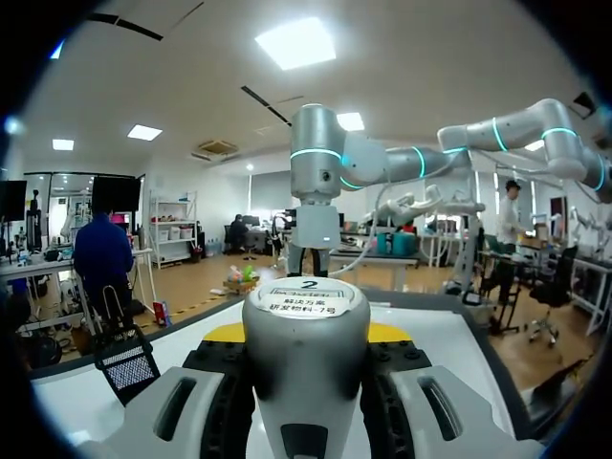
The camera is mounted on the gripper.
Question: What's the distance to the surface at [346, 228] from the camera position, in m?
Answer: 4.915 metres.

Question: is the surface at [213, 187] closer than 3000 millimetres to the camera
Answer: No.

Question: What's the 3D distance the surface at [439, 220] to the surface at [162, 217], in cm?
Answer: 636.8 centimetres.

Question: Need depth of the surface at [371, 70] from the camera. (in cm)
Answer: 155.4 centimetres.

